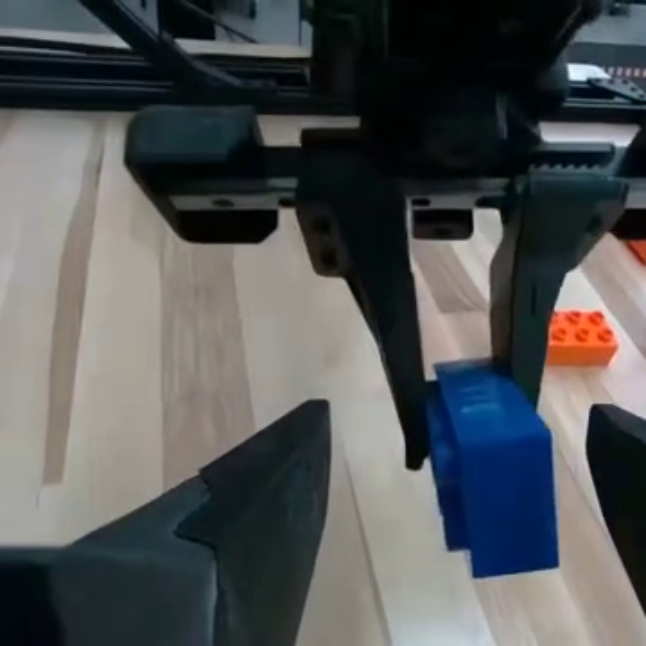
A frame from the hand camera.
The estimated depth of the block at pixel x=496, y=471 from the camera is 12 cm.
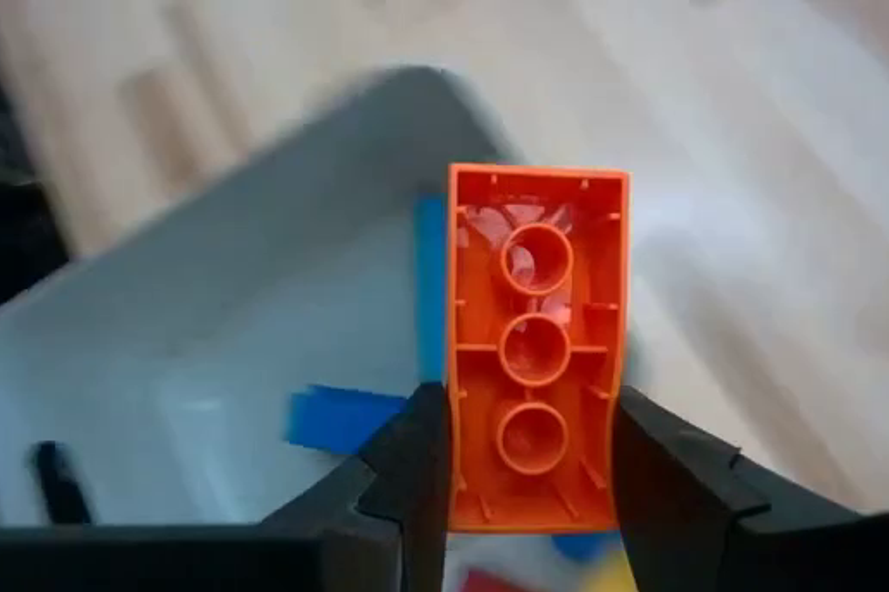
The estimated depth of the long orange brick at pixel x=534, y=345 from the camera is 10 cm.
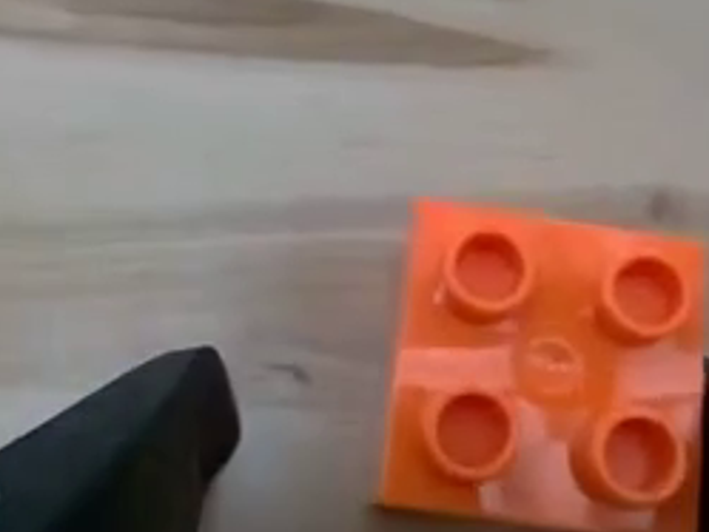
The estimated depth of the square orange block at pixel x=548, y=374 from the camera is 9 cm.
